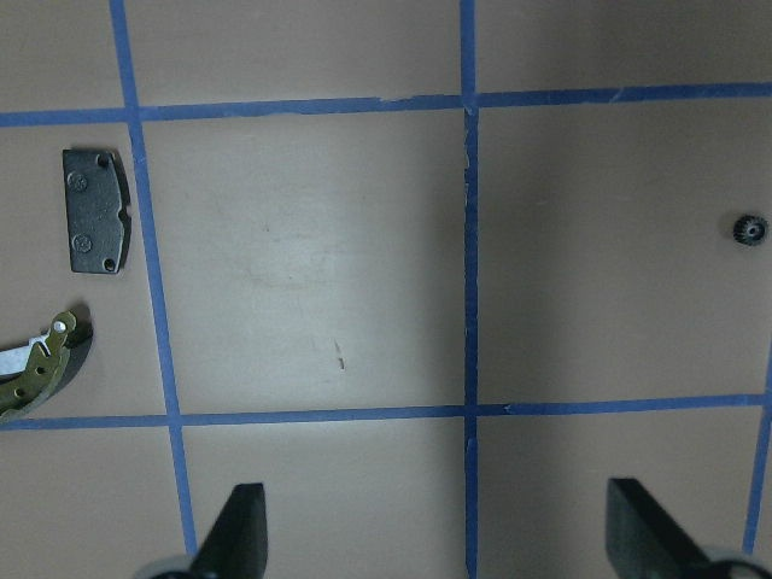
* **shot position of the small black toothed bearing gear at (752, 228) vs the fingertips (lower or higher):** higher
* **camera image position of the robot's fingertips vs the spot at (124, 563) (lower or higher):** higher
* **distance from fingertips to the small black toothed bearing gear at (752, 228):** 37 cm
